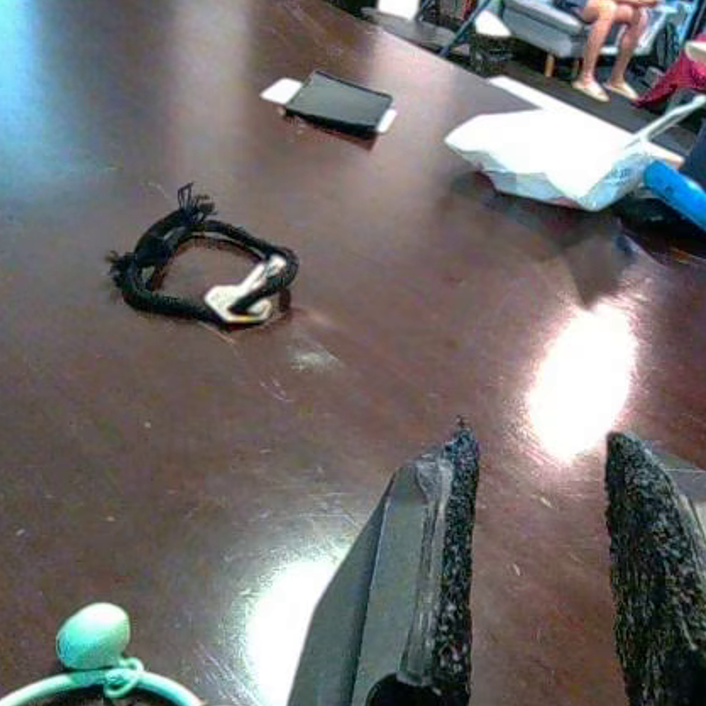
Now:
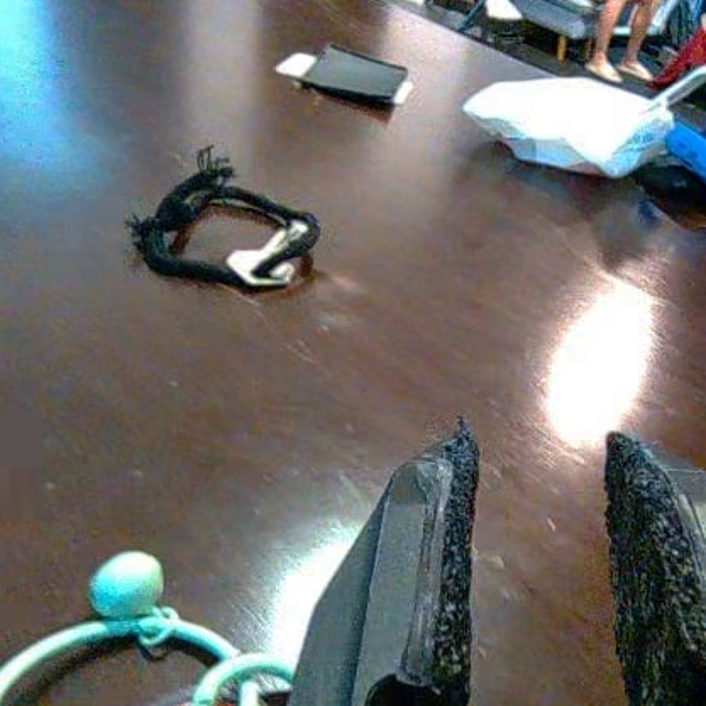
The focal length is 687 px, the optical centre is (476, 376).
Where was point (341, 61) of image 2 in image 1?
[326, 88]
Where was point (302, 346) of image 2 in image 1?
[277, 385]
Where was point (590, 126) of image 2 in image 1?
[568, 160]
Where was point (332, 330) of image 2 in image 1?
[307, 369]
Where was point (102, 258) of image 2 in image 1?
[80, 293]
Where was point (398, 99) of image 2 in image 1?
[381, 127]
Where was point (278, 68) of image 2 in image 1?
[264, 94]
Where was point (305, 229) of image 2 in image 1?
[284, 264]
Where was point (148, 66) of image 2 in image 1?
[132, 92]
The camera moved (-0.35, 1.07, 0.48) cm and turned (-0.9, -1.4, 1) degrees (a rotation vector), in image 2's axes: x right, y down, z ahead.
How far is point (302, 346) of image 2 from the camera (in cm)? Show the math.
Match in image 1: (277, 385)
Lens distortion: small
Without the rotation = (277, 385) rotated by (0.9, 1.4, -1) degrees = (295, 377)
Disparity in y = 377 − 346 = 31 px
Pixels from centre = 377 − 376 = 1 px
Depth = (focal length × move down − pixels from centre × move ahead) / disparity = (687 × 1.07 − 1 × 0.48) / 31 = (735.09 − 0.48) / 31 = 734.61 / 31 = 23.7 cm
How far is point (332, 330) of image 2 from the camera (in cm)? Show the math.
Match in image 1: (307, 369)
Lens distortion: small
Without the rotation = (307, 369) rotated by (0.9, 1.4, -1) degrees = (324, 361)
Disparity in y = 361 − 330 = 31 px
Pixels from centre = 361 − 376 = -15 px
Depth = (focal length × move down − pixels from centre × move ahead) / disparity = (687 × 1.07 − (-15) × 0.48) / 31 = (735.09 − (-7.2)) / 31 = 742.29 / 31 = 23.9 cm
